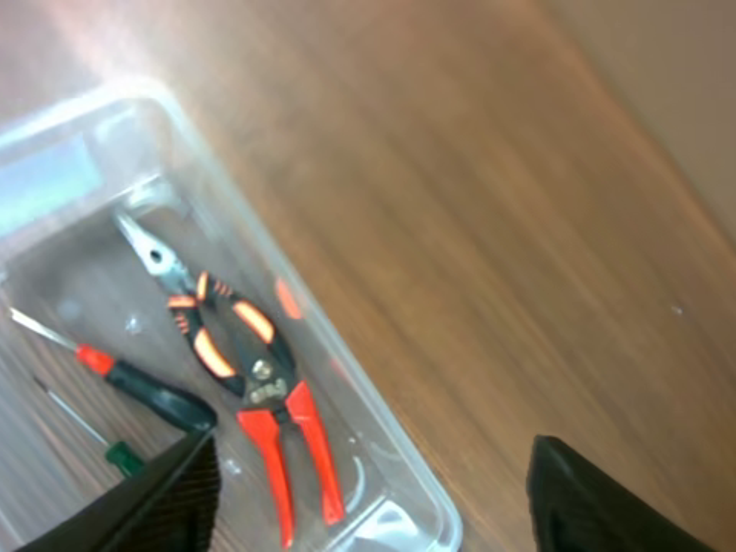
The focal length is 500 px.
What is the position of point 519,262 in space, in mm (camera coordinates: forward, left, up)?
(423, -129, 11)

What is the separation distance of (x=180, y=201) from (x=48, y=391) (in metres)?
0.149

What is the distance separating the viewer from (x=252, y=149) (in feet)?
1.235

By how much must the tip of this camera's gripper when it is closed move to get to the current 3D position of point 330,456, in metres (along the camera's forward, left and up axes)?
(0.251, 0.027, -0.090)

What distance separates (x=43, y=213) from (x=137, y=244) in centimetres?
6.2

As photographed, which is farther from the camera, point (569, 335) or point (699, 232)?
point (699, 232)

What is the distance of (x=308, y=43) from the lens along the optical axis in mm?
404

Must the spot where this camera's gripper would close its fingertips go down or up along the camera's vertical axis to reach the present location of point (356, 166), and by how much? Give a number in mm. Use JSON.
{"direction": "up", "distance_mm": 122}

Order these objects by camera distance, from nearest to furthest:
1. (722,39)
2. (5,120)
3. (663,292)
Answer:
(5,120)
(722,39)
(663,292)

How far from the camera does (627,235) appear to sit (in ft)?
1.505

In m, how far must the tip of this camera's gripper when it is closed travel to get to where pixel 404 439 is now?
0.291

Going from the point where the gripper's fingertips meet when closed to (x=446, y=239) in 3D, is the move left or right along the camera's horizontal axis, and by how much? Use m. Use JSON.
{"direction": "right", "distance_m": 0.064}

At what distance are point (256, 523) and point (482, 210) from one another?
0.964ft

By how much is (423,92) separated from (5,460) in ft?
1.313

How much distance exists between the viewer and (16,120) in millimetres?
335

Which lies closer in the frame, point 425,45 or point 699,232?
point 425,45

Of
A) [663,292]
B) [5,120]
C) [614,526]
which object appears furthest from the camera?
[663,292]

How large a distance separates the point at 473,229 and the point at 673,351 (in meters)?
0.224

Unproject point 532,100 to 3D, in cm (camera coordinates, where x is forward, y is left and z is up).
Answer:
(45.5, -15.2, 16.2)

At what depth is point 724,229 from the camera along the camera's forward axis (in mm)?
490

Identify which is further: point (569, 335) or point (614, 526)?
point (569, 335)

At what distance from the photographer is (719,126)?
17.00 inches

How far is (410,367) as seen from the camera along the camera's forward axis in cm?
38.1

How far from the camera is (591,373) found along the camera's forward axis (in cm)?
42.4

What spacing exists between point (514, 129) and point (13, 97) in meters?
0.388

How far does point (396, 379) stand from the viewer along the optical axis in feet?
1.236

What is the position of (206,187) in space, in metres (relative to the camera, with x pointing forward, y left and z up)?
(0.363, 0.117, 0.064)
